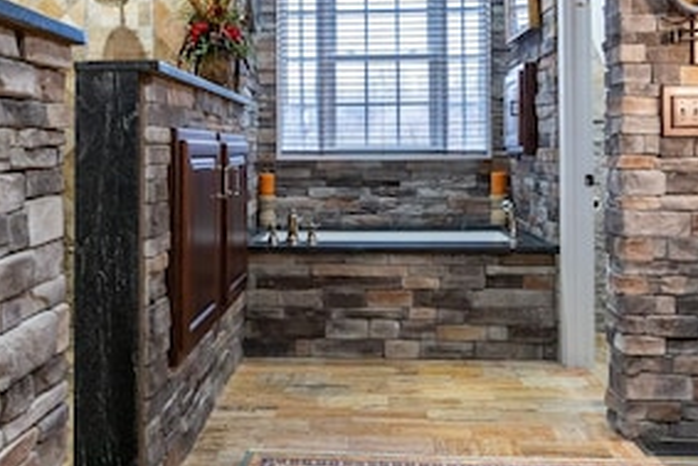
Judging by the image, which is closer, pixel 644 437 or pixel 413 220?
pixel 644 437

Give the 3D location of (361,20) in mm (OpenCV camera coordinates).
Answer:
(84, -1514, 5443)

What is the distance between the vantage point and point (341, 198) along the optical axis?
215 inches

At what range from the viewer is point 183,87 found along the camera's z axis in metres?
2.86

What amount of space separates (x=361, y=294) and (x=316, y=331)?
313 millimetres

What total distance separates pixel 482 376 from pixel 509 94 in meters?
2.03

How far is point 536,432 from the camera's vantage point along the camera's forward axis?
3.25 m

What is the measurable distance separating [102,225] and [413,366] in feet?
7.14

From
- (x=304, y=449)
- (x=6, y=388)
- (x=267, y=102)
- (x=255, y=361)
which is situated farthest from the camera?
(x=267, y=102)

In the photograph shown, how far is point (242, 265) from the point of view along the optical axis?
408 centimetres

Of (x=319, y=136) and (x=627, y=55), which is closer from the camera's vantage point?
(x=627, y=55)

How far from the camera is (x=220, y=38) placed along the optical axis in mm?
4482

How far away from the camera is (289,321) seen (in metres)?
4.34

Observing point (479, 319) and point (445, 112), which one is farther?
point (445, 112)

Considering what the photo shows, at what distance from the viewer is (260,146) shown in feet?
18.0

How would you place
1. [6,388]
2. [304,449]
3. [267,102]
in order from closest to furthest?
[6,388]
[304,449]
[267,102]

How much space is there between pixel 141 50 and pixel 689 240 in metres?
3.46

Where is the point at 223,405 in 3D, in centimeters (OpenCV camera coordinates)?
(-56, 75, 354)

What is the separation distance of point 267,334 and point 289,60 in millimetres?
2107

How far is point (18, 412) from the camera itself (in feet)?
4.99

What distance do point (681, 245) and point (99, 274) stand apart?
2180 millimetres

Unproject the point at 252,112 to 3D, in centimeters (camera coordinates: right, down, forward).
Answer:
(-68, -85, 539)

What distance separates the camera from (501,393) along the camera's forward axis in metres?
3.76
